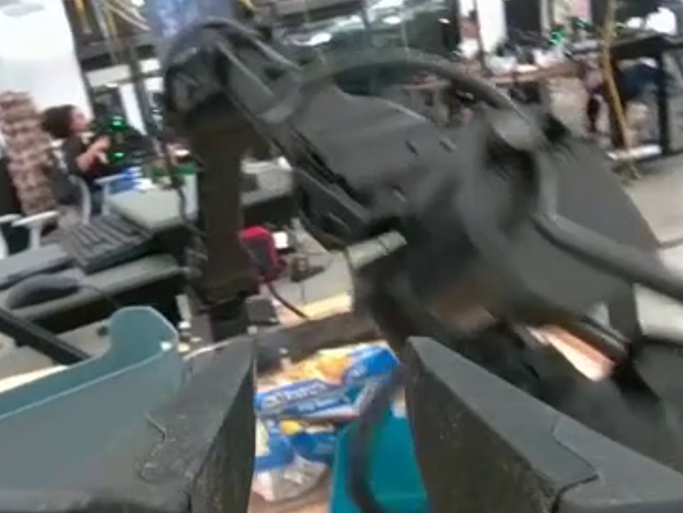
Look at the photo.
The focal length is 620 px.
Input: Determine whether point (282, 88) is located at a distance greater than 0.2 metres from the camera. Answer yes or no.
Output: yes
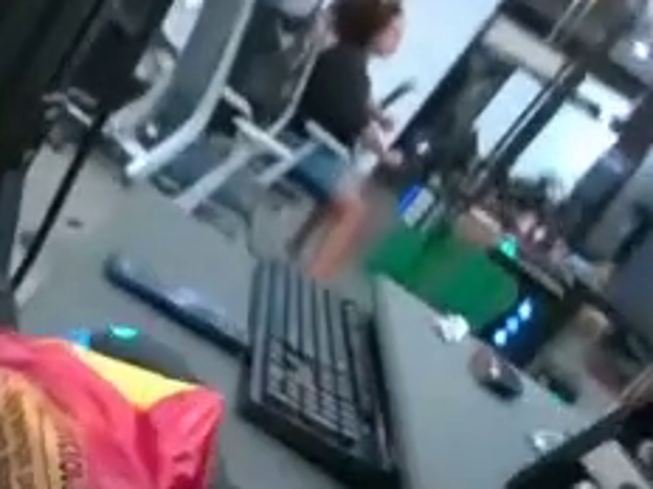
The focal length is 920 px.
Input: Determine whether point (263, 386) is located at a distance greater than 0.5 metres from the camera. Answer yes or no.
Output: yes
